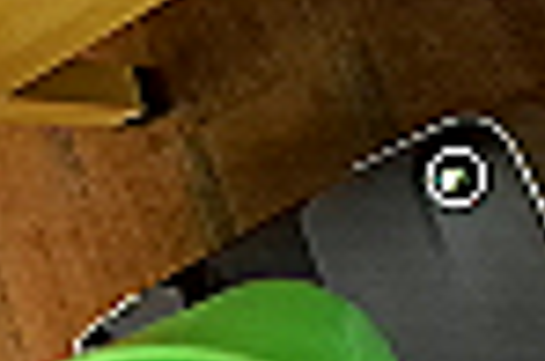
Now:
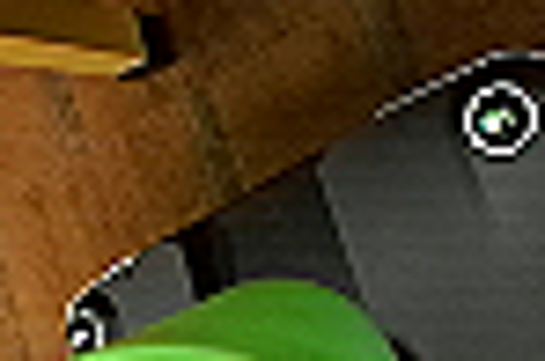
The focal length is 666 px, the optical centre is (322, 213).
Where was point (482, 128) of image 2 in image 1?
[442, 186]
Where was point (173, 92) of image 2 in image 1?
[167, 137]
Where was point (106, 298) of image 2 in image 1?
[111, 335]
